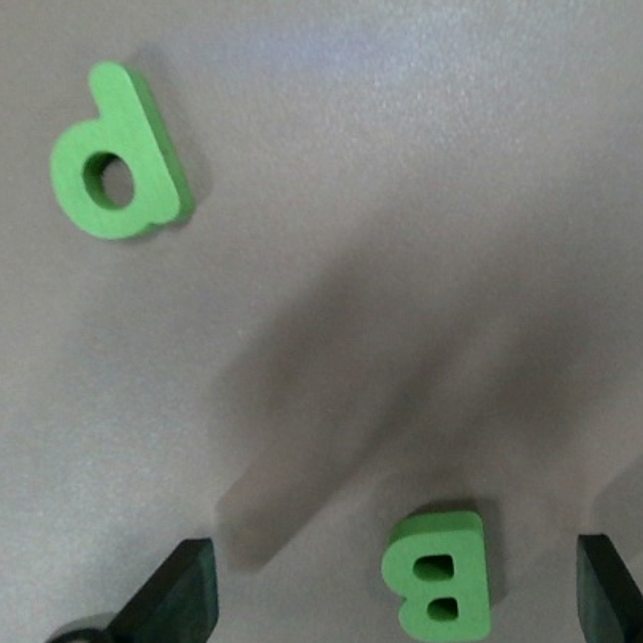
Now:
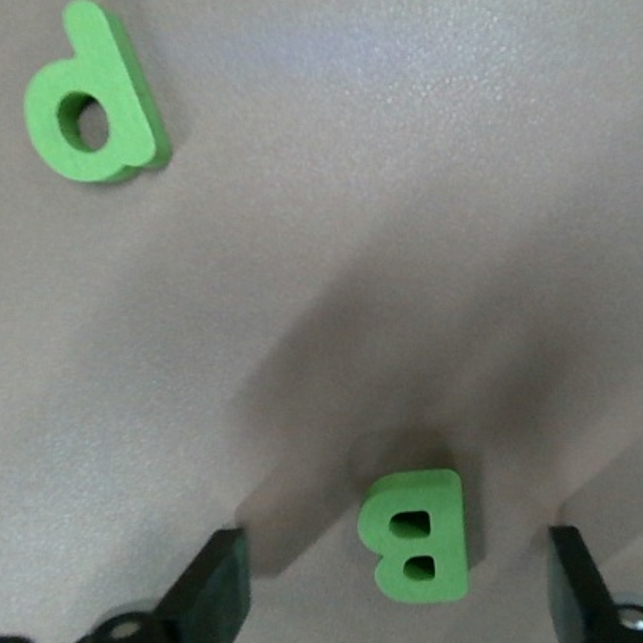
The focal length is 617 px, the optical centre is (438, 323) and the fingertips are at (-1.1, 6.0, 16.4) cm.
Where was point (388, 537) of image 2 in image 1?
[412, 579]
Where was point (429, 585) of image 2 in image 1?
[452, 625]
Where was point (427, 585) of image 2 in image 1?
[451, 625]
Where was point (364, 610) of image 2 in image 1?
out of view
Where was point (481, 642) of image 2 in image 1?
out of view
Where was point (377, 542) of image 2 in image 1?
[400, 584]
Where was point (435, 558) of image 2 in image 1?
[459, 599]
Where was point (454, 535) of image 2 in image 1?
[477, 577]
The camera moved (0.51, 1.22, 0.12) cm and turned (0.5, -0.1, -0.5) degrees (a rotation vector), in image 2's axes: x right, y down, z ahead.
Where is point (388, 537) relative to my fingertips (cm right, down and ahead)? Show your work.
Match in image 1: (412, 579)
Lens distortion: small
Corrected for the turn = (412, 579) rotated by (-0.5, 0.1, 0.5) degrees = (411, 585)
Parallax in y = 585 - 537 = 48 px
Pixels from centre = 585 - 323 = 262 px
Depth = (focal length * move down - pixels from centre * move ahead) / parallax = (617 * 1.22 - 262 * 0.12) / 48 = (752.74 - 31.44) / 48 = 721.3 / 48 = 15.0 cm
Right of the camera = (x - centre x) * depth / focal length = (388 - 438) * 15.0 / 617 = -1.2 cm
Down from the camera = (y - centre y) * depth / focal length = (537 - 323) * 15.0 / 617 = 5.2 cm
From the fingertips = (right, down, depth) - fingertips = (-1.2, 5.2, 15.0) - (-1.1, 6.0, 16.4) = (-0.1, -0.8, -1.4) cm
If I closed now, would that point be between the fingertips? yes
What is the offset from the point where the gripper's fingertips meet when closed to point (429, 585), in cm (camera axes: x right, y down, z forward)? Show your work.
Match in image 1: (452, 625)
Lens distortion: small
Corrected for the turn = (452, 625) rotated by (-0.5, 0.1, 0.5) degrees = (450, 632)
Parallax in y = 632 - 585 = 47 px
Pixels from centre = 632 - 323 = 309 px
Depth = (focal length * move down - pixels from centre * move ahead) / parallax = (617 * 1.22 - 309 * 0.12) / 47 = (752.74 - 37.08) / 47 = 715.66 / 47 = 15.2 cm
Right of the camera = (x - centre x) * depth / focal length = (429 - 438) * 15.2 / 617 = -0.2 cm
Down from the camera = (y - centre y) * depth / focal length = (585 - 323) * 15.2 / 617 = 6.5 cm
From the fingertips = (right, down, depth) - fingertips = (-0.2, 6.5, 15.2) - (-1.1, 6.0, 16.4) = (0.9, 0.5, -1.2) cm
If I closed now, would that point be between the fingertips? yes
